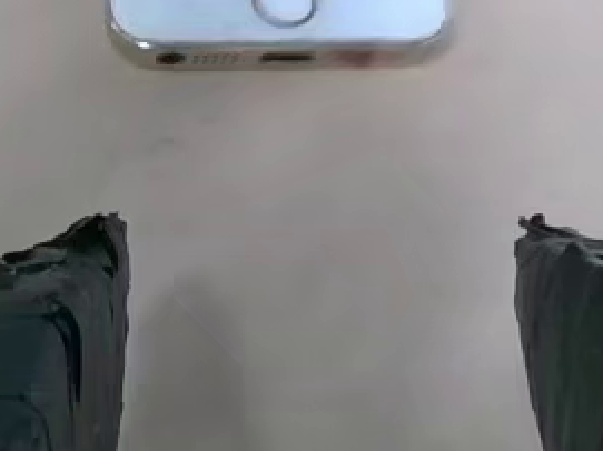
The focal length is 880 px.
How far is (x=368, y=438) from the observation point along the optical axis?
0.360ft

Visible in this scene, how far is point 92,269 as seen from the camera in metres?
0.09

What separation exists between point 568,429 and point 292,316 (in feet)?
0.14

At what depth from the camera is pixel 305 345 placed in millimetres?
117

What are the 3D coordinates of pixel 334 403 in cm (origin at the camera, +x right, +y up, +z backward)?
(0.4, -2.2, -11.2)

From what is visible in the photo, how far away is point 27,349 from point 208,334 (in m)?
0.05

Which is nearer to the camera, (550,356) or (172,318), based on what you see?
(550,356)

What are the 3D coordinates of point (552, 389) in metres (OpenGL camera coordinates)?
(0.025, -0.016, -0.090)

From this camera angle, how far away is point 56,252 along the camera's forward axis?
87 millimetres

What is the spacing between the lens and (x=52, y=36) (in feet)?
0.44

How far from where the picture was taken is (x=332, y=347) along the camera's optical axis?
11.7 cm

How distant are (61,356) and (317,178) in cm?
6.8

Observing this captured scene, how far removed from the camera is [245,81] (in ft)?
0.45

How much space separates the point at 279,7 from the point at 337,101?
17 millimetres

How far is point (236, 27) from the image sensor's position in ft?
0.43

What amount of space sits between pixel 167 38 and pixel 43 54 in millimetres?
20

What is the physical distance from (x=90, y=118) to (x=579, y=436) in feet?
0.27

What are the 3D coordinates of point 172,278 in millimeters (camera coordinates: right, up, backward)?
(-18, -7, -120)

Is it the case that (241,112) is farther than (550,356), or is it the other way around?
(241,112)

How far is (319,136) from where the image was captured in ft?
0.45
